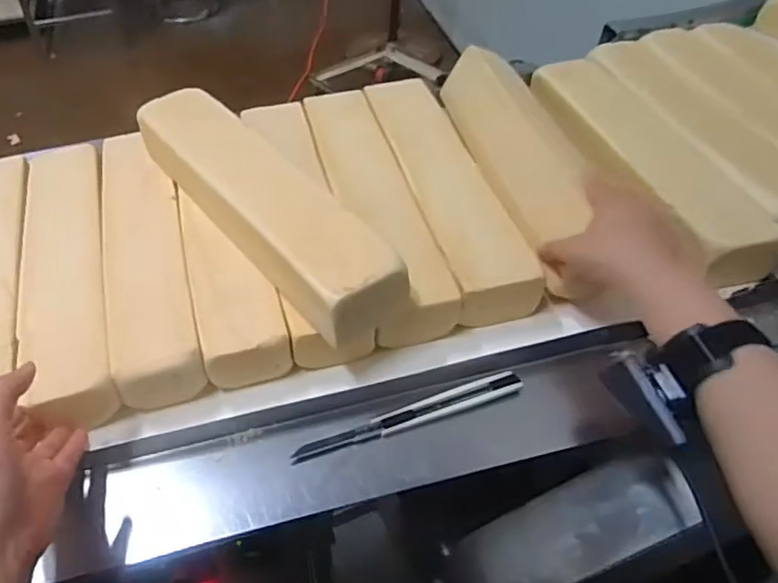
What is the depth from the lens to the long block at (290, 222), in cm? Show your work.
Edge pixels: (160, 96), (387, 322)
True span across the view ≈ 30.1 cm
Span in pixels = √((387 - 160)² + (322 - 96)²) = 320 px
Focal length ≈ 620 px
Depth = focal length · true span / span in pixels = 620 · 30.1 / 320 = 58.3 cm
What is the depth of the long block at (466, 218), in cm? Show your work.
Edge pixels: (410, 79), (511, 319)
True span across the view ≈ 28.1 cm
Span in pixels = √((511 - 410)² + (319 - 79)²) = 260 px
Depth = focal length · true span / span in pixels = 620 · 28.1 / 260 = 67.0 cm
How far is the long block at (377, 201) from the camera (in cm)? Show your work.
Edge pixels: (346, 91), (426, 342)
True span across the view ≈ 28.1 cm
Span in pixels = √((426 - 346)² + (342 - 91)²) = 263 px
Depth = focal length · true span / span in pixels = 620 · 28.1 / 263 = 66.2 cm
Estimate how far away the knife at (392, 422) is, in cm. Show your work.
Edge pixels: (293, 455), (520, 379)
True span across the view ≈ 19.3 cm
Span in pixels = √((520 - 293)² + (455 - 379)²) = 239 px
Depth = focal length · true span / span in pixels = 620 · 19.3 / 239 = 50.1 cm
